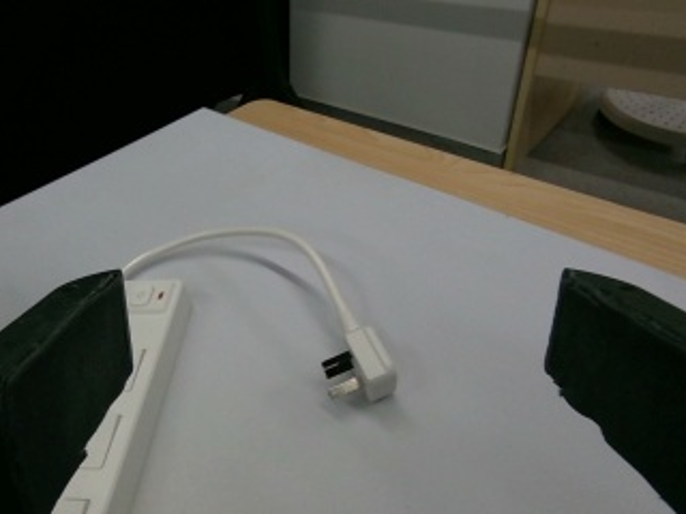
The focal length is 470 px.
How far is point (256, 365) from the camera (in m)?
0.295
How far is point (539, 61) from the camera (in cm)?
122.6
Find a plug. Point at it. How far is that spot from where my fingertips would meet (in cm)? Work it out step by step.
Where the fingertips would meet: at (334, 283), depth ~ 11.2 cm
Plug: at (365, 358), depth ~ 24.9 cm
Forward = object depth - fingertip depth = 24.9 - 11.2 = 13.7 cm
Right of the fingertips ~ 2.8 cm
Down from the fingertips ~ 4.8 cm
Distance = sqrt(forward**2 + right**2 + down**2) = sqrt(13.7**2 + 2.8**2 + 4.8**2) = 14.8 cm
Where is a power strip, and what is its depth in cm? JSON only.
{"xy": [99, 491], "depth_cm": 22.0}
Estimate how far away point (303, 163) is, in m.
0.471
